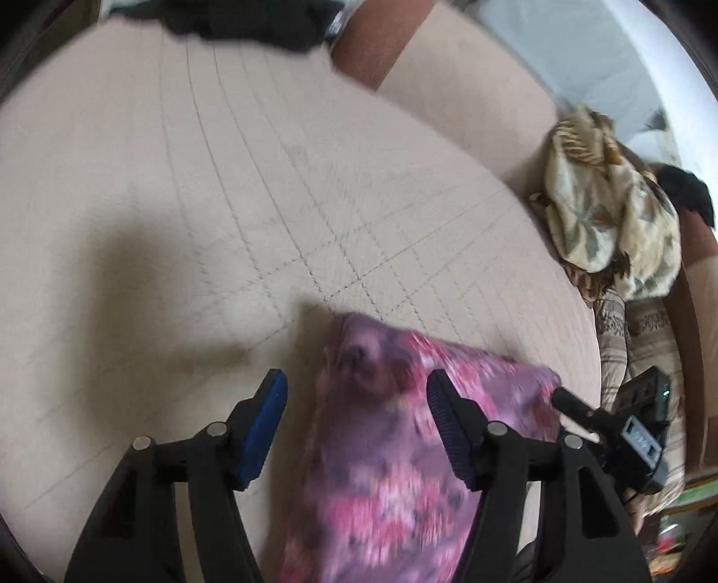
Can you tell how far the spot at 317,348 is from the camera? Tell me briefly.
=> About 0.175 m from the camera.
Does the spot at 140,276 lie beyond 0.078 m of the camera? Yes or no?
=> Yes
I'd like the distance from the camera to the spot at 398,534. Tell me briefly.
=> That's 0.103 m.
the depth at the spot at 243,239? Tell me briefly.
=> That's 0.173 m.
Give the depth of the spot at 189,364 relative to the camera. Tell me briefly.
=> I'd estimate 0.134 m.
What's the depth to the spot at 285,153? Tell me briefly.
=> Somewhere near 0.212 m.
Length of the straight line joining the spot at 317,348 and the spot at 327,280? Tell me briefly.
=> Looks like 0.049 m.
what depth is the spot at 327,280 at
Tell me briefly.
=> About 0.194 m.
